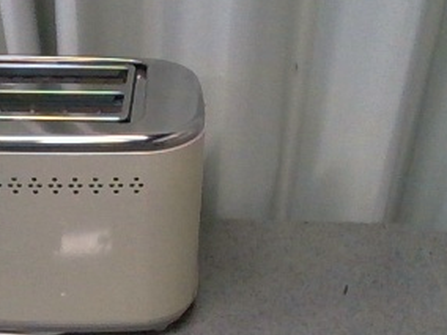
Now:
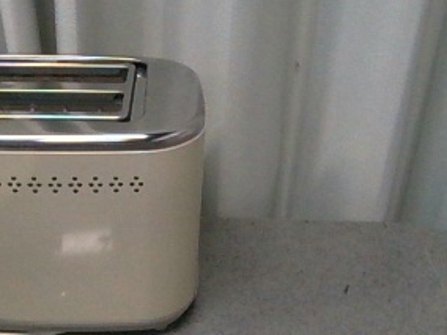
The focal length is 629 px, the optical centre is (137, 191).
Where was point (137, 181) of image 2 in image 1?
[137, 182]
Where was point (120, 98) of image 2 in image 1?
[120, 99]
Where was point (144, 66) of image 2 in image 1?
[143, 68]
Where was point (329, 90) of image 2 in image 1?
[329, 91]
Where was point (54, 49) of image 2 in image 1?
[54, 50]
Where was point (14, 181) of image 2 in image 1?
[15, 182]
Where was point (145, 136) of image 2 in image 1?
[145, 137]
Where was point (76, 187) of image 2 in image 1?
[76, 188]
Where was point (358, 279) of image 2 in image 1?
[357, 279]
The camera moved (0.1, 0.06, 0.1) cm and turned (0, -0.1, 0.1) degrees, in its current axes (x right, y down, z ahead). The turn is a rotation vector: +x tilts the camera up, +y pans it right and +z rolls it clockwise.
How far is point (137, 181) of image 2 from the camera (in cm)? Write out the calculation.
In image 1: (137, 182)
Lens distortion: small
Corrected for the turn = (137, 182) rotated by (0, 0.1, -0.1) degrees = (138, 182)
Disparity in x = 138 - 137 = 1 px, too small to triangulate
Depth by eye ≈ 41.1 cm
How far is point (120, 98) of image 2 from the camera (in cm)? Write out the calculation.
In image 1: (120, 99)
Lens distortion: small
Corrected for the turn = (120, 99) rotated by (0, 0.1, -0.1) degrees = (121, 99)
Disparity in x = 121 - 120 = 1 px, too small to triangulate
Depth by eye ≈ 45.3 cm
